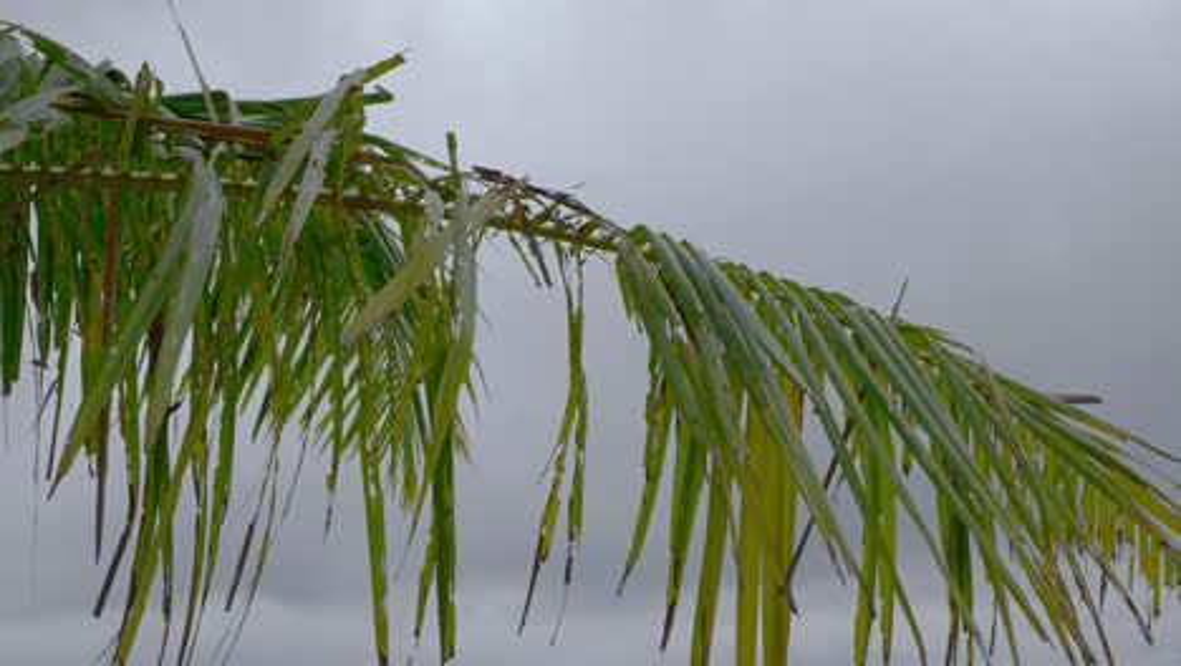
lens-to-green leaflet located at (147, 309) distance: 4.4 m
